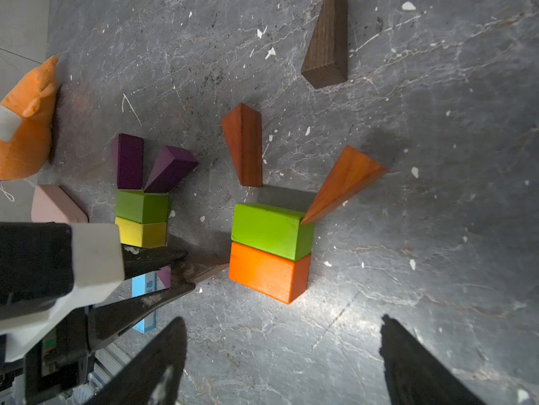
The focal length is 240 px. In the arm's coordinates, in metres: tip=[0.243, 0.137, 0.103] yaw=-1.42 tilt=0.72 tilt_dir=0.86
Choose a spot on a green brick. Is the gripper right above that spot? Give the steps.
Green brick: at (268, 228)
Spot straight below the gripper: (352, 273)
Offset right in the image ≈ -0.055 m
Offset up in the image ≈ 0.030 m
Image right, in the arm's axes = (cos(yaw), sin(yaw)) = (cos(-1.42), sin(-1.42)) = (0.150, -0.989)
Image up, in the arm's axes = (-sin(yaw), cos(yaw)) = (0.989, 0.150)
Move = offset right × image right + offset up × image up = -0.055 × (0.150, -0.989) + 0.030 × (0.989, 0.150) = (0.021, 0.059) m
Goal = tip + move = (0.243, 0.137) + (0.021, 0.059) = (0.264, 0.196) m
Distance to move = √(0.021² + 0.059²) = 0.063 m
Lined up (within 0.02 m)? 0.063 ≥ 0.02, so no
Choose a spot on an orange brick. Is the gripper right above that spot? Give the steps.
Orange brick: at (270, 274)
Spot straight below the gripper: (352, 273)
Offset right in the image ≈ -0.054 m
Offset up in the image ≈ -0.002 m
Image right, in the arm's axes = (cos(yaw), sin(yaw)) = (cos(-1.42), sin(-1.42)) = (0.150, -0.989)
Image up, in the arm's axes = (-sin(yaw), cos(yaw)) = (0.989, 0.150)
Move = offset right × image right + offset up × image up = -0.054 × (0.150, -0.989) + (-0.002) × (0.989, 0.150) = (-0.010, 0.053) m
Goal = tip + move = (0.243, 0.137) + (-0.010, 0.053) = (0.233, 0.190) m
Distance to move = √((-0.010)² + 0.053²) = 0.054 m
Lined up (within 0.02 m)? 0.054 ≥ 0.02, so no
